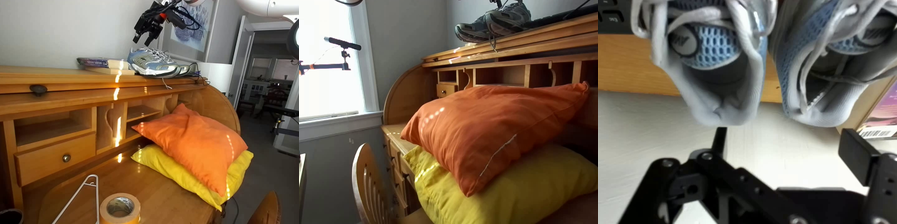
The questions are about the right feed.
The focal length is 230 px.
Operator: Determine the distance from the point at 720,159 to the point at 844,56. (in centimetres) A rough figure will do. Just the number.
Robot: 14
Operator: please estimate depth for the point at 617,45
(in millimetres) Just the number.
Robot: 242
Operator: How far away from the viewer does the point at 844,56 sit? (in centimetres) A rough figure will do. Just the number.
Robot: 19
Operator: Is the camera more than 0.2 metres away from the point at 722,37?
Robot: No
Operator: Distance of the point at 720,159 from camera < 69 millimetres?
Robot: No
